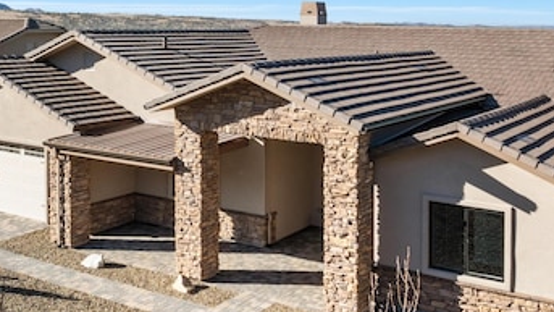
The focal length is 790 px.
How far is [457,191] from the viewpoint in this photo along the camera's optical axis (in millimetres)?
14185

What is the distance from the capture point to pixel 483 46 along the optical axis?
20.6m

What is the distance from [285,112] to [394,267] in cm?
360

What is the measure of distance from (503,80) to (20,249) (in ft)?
40.4

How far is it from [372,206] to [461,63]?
7082 mm

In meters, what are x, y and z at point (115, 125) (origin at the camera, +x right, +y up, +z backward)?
(-4.24, 0.81, -20.51)

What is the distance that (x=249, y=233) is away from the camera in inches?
767

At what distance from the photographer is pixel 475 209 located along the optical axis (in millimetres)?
14097

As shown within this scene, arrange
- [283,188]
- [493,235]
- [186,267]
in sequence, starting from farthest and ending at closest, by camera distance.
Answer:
[283,188], [186,267], [493,235]

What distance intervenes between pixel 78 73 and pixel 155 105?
731cm

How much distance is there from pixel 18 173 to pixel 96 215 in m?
3.17

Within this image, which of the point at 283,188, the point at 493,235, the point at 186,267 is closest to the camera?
the point at 493,235

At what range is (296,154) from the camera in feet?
66.1

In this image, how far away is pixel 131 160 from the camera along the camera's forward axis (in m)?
17.4

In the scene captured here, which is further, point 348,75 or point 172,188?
point 172,188

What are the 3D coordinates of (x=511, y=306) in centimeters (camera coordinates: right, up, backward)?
(407, -262, -1382)

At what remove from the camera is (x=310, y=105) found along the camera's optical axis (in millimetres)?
13981

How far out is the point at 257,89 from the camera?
49.2ft

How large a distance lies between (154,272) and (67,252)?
2.64 meters

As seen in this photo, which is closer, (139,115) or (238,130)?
(238,130)

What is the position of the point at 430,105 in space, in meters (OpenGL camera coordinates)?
(3.04, 0.98, -15.96)

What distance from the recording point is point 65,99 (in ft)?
67.7
